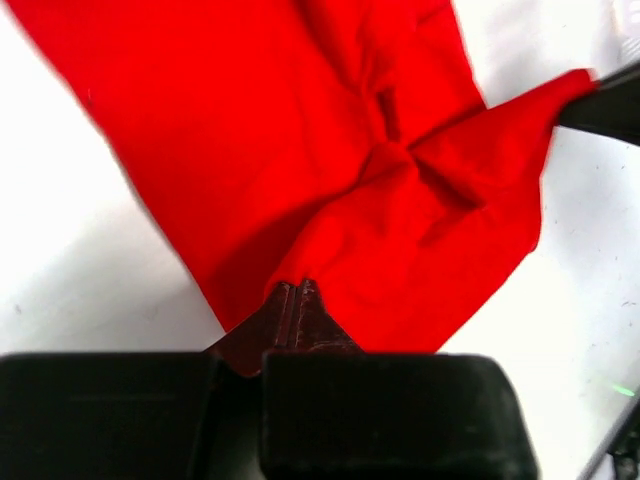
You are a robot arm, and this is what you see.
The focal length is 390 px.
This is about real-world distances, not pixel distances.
**Question:** Tell me how far it is between the point at column 236, row 230 and the point at column 352, row 20.
**Answer:** 0.130 m

**Question:** Find the distance between the point at column 139, row 260 and the camera.
**Answer:** 0.188 m

**Question:** Which has more distance from the camera: the point at column 215, row 115 or the point at column 371, row 321?
**Answer:** the point at column 371, row 321

**Question:** 0.3 m — is the point at column 236, row 230 closer than that to the camera? Return a boolean.
**Answer:** true

